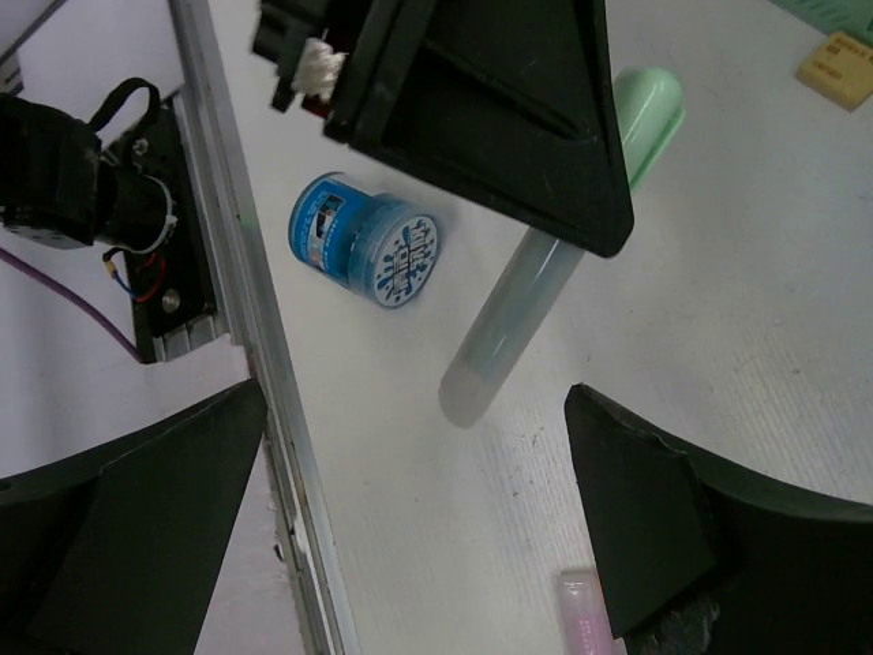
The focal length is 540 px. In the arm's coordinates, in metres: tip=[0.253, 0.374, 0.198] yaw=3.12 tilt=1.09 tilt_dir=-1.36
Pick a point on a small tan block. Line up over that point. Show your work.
Small tan block: pixel (838, 68)
Going straight down, the gripper lands at: (465, 399)
Error right in the picture: about 0.146 m
Error up in the picture: about 0.158 m
Picture right, in the arm's axes = (cos(yaw), sin(yaw)) = (cos(3.12), sin(3.12)) = (-1.000, 0.022)
Picture up, in the arm's axes = (-sin(yaw), cos(yaw)) = (-0.022, -1.000)
Move = error right * picture right + error up * picture up = 0.146 * (-1.000, 0.022) + 0.158 * (-0.022, -1.000) = (-0.149, -0.155) m
Target = tip + move = (0.253, 0.374) + (-0.149, -0.155) = (0.104, 0.219) m
Length of the move = sqrt((-0.149)^2 + (-0.155)^2) = 0.215 m
Already lined up (within 0.02 m)? 0.215 >= 0.02, so no
